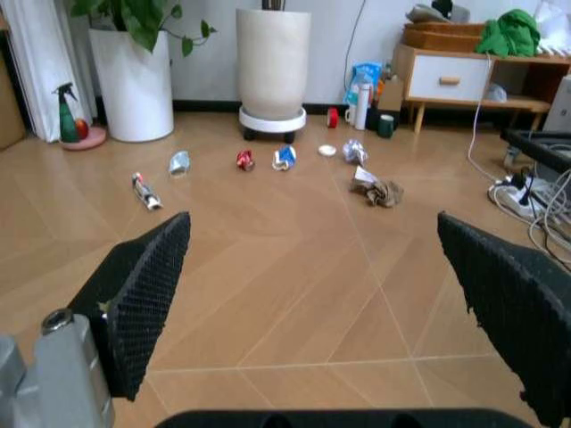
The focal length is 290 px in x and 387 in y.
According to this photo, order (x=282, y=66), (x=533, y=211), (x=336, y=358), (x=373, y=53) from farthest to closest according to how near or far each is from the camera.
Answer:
(x=373, y=53) > (x=282, y=66) > (x=533, y=211) > (x=336, y=358)

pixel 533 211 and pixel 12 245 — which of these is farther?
pixel 533 211

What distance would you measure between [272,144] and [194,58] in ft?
2.56

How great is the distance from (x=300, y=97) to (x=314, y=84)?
518 millimetres

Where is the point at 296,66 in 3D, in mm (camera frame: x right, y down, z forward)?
(81, -580, 1488)

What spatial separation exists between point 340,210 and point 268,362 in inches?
24.27

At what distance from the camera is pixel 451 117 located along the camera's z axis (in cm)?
220.9

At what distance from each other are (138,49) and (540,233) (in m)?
1.84

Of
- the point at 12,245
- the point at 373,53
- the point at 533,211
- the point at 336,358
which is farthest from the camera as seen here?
the point at 373,53

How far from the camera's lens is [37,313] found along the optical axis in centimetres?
69.9

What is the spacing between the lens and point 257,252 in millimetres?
921

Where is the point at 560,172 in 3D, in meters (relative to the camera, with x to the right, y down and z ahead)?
(1.203, -0.135, 1.203)

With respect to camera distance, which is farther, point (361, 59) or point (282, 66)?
point (361, 59)

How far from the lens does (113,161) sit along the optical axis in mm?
1357

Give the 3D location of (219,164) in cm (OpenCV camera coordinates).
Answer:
(-30.3, -18.4, 139.7)

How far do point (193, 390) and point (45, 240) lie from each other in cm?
69.1

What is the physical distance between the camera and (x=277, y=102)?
1518 millimetres

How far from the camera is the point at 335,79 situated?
2035 millimetres

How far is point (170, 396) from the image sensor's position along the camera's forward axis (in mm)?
573

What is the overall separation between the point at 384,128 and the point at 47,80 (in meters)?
1.84

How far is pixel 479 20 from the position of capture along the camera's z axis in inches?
77.82

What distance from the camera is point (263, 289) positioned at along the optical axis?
2.636ft

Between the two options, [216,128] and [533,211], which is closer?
[533,211]
